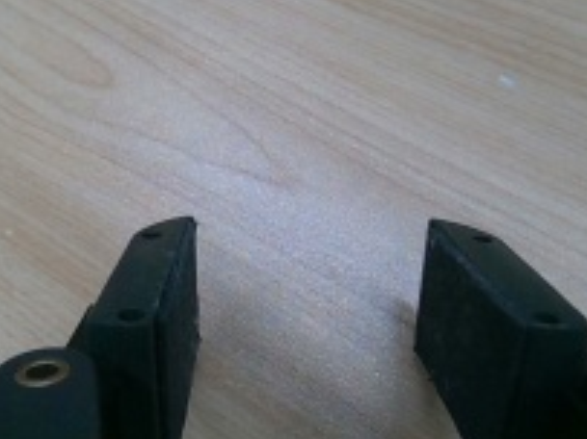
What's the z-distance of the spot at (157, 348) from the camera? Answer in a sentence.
From the lens, the spot at (157, 348) is about 7.2 centimeters away.

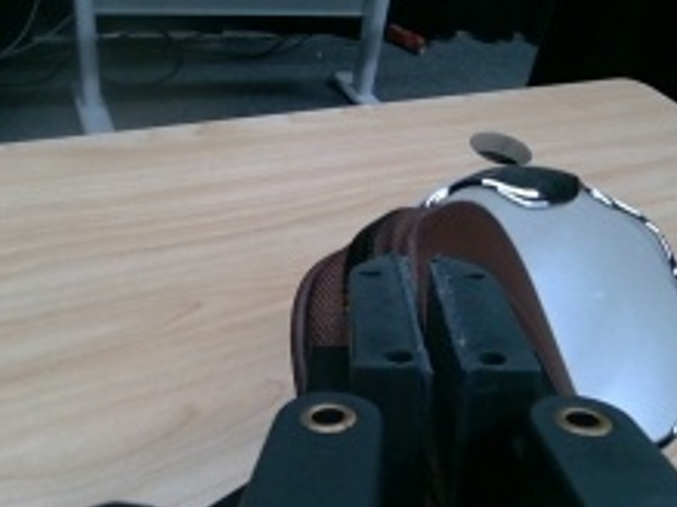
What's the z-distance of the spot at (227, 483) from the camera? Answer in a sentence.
From the lens, the spot at (227, 483) is about 27.0 centimeters away.

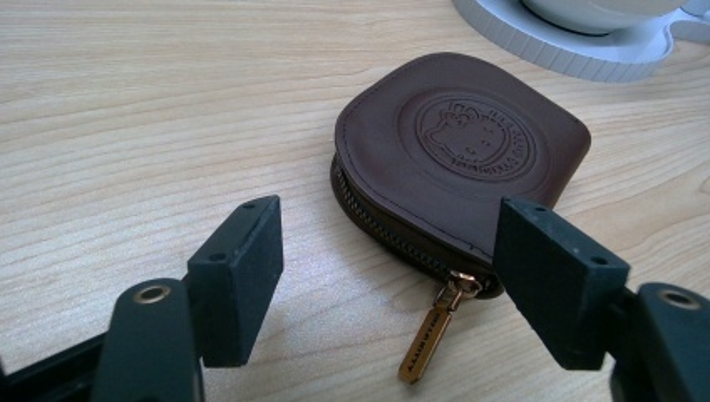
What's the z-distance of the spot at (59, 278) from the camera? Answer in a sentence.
From the lens, the spot at (59, 278) is about 11.3 centimeters away.

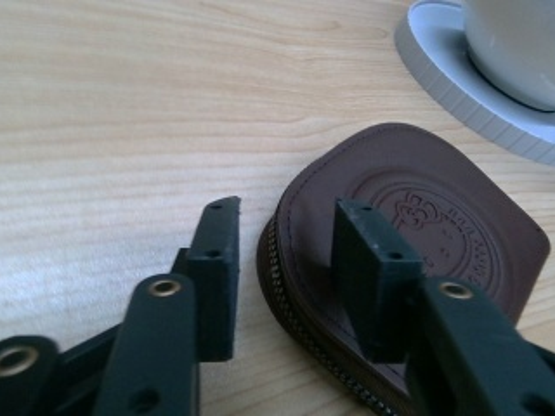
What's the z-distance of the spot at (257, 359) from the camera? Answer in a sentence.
From the lens, the spot at (257, 359) is about 11.6 centimeters away.

